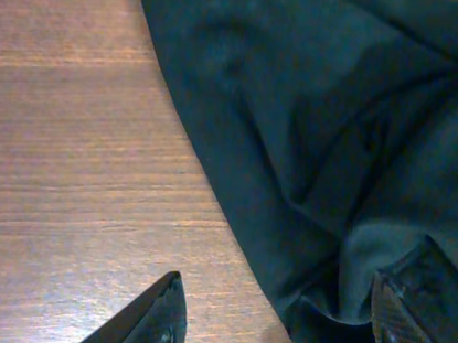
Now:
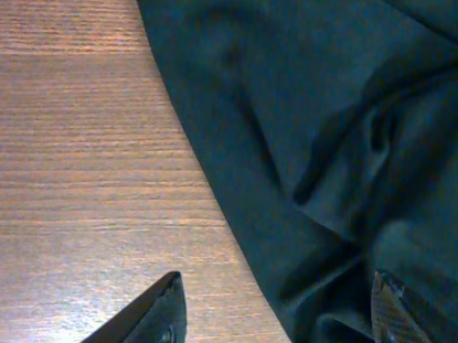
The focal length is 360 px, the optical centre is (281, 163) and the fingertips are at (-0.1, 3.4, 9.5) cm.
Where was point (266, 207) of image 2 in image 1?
[265, 209]
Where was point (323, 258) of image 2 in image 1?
[318, 257]
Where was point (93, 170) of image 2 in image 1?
[102, 174]
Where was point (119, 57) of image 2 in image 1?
[128, 69]
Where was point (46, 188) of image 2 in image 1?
[59, 191]
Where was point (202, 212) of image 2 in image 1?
[205, 214]
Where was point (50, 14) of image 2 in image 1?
[65, 30]
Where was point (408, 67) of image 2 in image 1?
[399, 78]
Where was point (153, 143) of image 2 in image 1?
[160, 149]
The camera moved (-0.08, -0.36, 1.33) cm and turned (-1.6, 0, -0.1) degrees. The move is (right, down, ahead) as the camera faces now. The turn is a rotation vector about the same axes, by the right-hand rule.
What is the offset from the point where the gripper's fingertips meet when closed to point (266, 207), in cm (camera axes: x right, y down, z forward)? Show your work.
Match in image 1: (265, 209)
Lens distortion: small
With the camera's turn undone = (265, 209) rotated by (1.6, 0, 0.1) degrees = (265, 199)
Parallax in y = 199 − 207 = -8 px, too small to triangulate
Estimated depth ≈ 22.0 cm
Right of the camera = (x − centre x) × depth / focal length = (266 − 281) × 22.0 / 360 = -0.9 cm
Down from the camera = (y − centre y) × depth / focal length = (207 − 163) × 22.0 / 360 = 2.7 cm
Offset = (right, down, depth) − fingertips = (-0.9, 2.7, 22.0) − (-0.1, 3.4, 9.5) = (-0.8, -0.7, 12.5) cm
Between the fingers? no
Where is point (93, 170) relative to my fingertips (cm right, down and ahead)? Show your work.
Match in image 1: (102, 174)
Lens distortion: small
With the camera's turn undone = (102, 174) rotated by (1.6, 0, 0.1) degrees = (102, 164)
Parallax in x = 102 − 93 = 9 px, too small to triangulate
Estimated depth ≈ 21.1 cm
Right of the camera = (x − centre x) × depth / focal length = (93 − 281) × 21.1 / 360 = -11.0 cm
Down from the camera = (y − centre y) × depth / focal length = (170 − 163) × 21.1 / 360 = 0.4 cm
Offset = (right, down, depth) − fingertips = (-11.0, 0.4, 21.1) − (-0.1, 3.4, 9.5) = (-10.9, -3.0, 11.6) cm
Between the fingers? no
